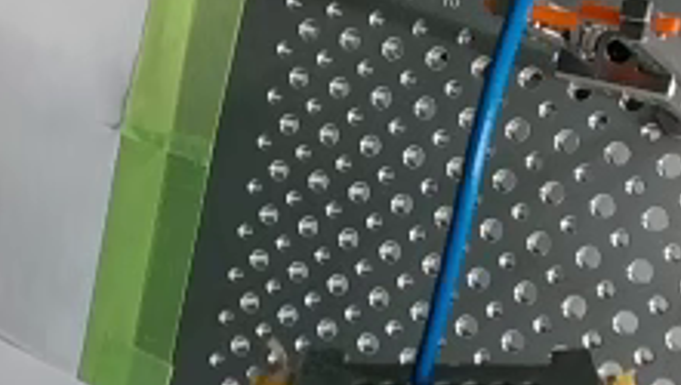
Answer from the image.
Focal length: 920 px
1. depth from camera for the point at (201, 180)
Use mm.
423 mm
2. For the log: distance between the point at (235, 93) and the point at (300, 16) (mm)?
44 mm
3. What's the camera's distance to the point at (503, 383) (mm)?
127 mm
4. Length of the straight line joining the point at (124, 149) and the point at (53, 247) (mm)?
63 mm
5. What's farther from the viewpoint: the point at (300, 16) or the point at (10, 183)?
The point at (10, 183)
